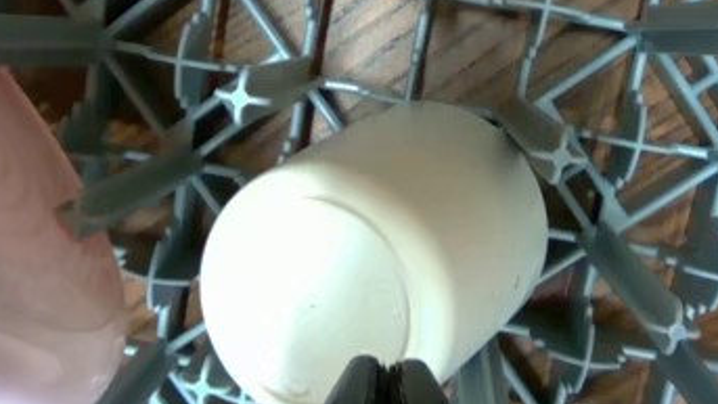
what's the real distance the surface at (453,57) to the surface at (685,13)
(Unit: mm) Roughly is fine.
81 millimetres
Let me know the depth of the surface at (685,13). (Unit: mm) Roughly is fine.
178 millimetres
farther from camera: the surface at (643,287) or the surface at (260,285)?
The surface at (643,287)
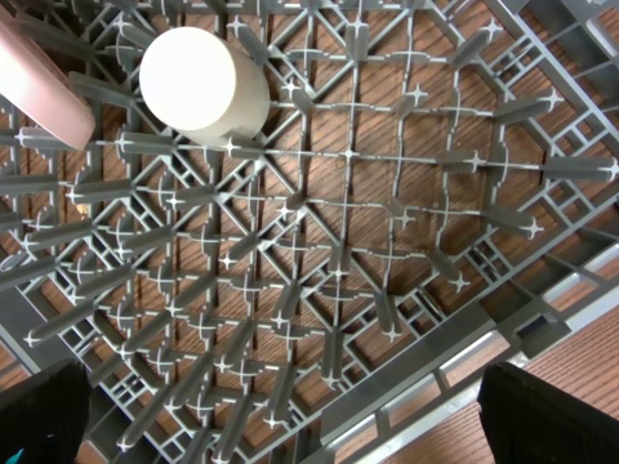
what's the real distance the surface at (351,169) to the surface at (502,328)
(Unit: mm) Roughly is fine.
159 millimetres
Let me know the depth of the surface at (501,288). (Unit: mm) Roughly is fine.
335 millimetres
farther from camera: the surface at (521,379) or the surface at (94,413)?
The surface at (94,413)
